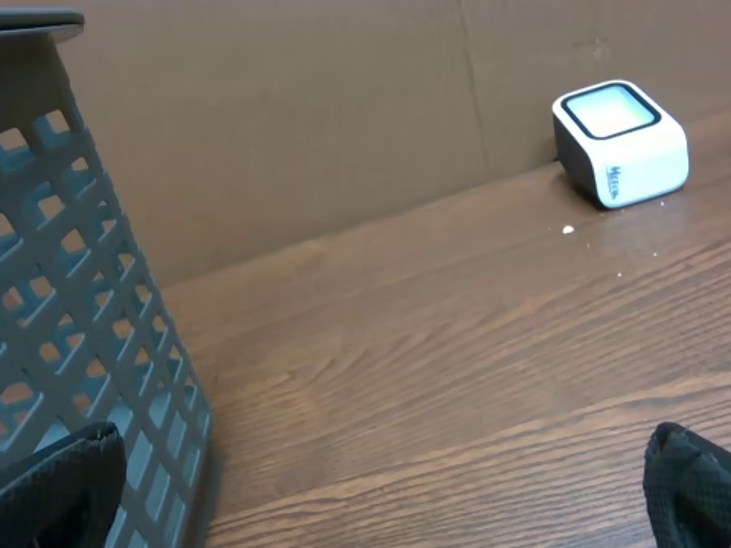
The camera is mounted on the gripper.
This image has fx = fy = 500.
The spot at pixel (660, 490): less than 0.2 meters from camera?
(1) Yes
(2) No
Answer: (1)
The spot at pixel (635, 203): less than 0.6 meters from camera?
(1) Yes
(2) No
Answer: (1)
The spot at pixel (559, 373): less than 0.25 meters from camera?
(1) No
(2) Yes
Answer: (1)
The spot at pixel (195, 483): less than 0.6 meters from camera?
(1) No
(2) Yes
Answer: (2)
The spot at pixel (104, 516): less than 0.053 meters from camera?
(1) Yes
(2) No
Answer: (2)
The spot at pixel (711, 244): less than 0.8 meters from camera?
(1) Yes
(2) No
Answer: (1)
